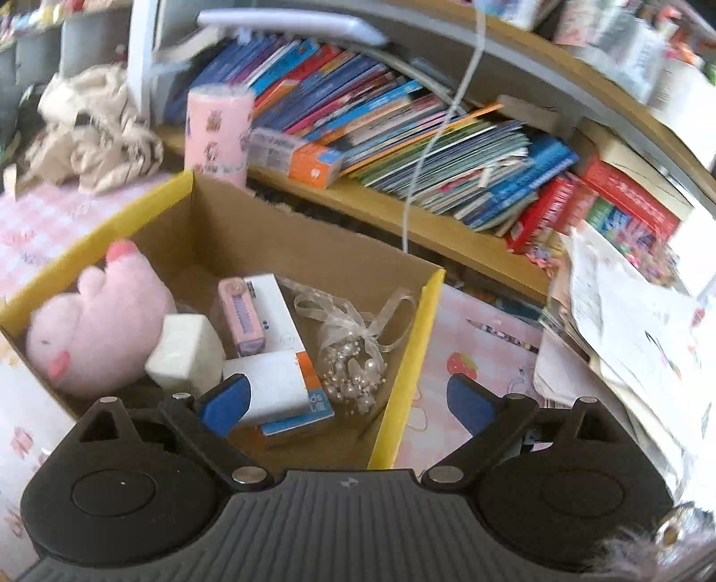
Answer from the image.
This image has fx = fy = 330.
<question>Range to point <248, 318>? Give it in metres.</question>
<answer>0.246 metres</answer>
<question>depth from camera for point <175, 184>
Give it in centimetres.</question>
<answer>25.0 centimetres</answer>
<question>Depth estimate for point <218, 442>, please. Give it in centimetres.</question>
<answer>6.7 centimetres</answer>
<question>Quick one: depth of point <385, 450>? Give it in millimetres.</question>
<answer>145 millimetres</answer>
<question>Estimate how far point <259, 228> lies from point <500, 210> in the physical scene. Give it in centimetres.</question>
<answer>34.0 centimetres</answer>
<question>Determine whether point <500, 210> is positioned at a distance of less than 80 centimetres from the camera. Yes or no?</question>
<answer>Yes</answer>
